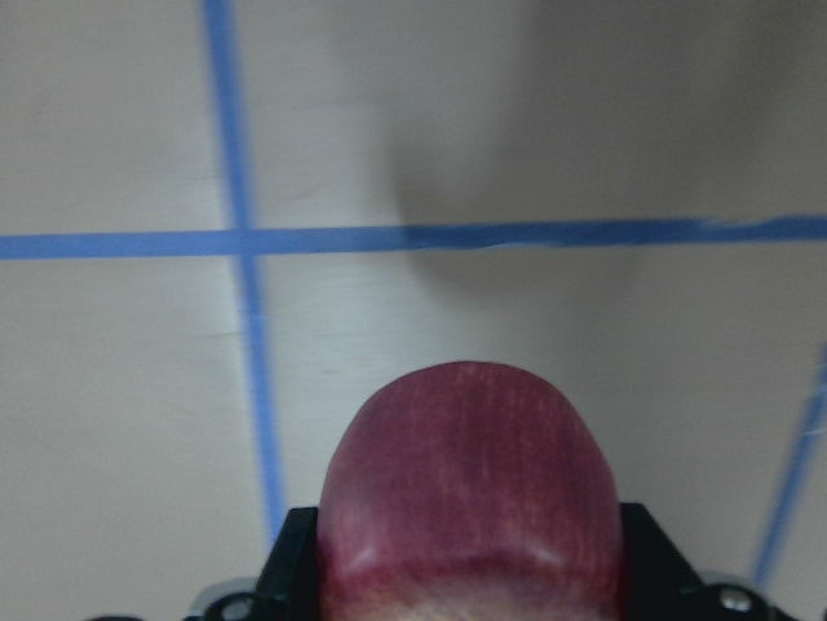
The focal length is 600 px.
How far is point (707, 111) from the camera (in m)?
0.20
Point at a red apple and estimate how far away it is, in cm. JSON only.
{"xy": [469, 507], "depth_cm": 12.7}
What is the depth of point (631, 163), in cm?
21.1
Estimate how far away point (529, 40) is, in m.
0.20
